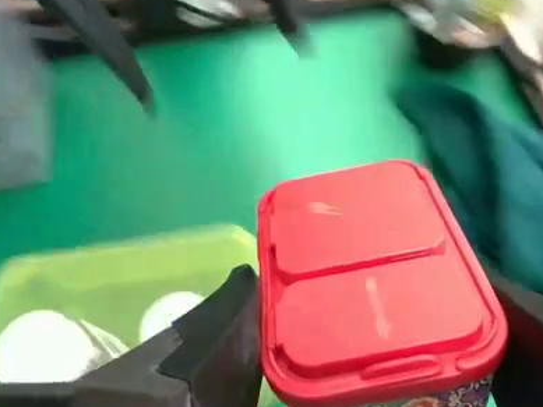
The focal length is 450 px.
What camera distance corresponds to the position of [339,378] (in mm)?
81

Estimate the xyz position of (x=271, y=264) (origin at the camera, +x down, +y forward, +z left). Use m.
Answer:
(0.014, 0.103, 0.000)

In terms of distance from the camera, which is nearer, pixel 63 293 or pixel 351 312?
pixel 351 312

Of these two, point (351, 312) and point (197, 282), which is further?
point (197, 282)

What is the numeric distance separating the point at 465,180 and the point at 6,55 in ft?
1.35

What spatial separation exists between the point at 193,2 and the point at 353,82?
0.695 feet

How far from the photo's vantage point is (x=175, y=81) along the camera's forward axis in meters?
0.52

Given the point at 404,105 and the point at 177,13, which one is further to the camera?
the point at 177,13

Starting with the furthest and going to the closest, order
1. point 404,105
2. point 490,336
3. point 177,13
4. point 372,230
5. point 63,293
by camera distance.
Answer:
point 177,13 → point 404,105 → point 63,293 → point 372,230 → point 490,336

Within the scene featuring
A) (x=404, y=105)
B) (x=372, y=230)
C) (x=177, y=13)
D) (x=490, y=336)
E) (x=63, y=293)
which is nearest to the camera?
(x=490, y=336)

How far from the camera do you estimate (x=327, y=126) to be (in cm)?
46.9

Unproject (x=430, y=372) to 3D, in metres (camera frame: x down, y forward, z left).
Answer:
(0.031, 0.078, -0.029)

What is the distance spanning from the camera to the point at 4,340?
0.28 m

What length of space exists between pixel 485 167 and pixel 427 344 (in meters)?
0.33

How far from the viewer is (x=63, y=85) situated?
0.53 metres

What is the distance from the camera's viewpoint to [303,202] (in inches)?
4.41

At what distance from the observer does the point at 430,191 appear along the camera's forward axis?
0.353 ft

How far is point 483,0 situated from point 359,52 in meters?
0.14

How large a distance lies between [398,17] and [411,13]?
0.389 ft

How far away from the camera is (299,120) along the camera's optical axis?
476 mm

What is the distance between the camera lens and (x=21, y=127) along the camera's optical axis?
431mm

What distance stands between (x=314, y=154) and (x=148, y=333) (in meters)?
0.25

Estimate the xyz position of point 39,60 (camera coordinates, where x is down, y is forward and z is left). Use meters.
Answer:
(-0.150, 0.504, 0.240)
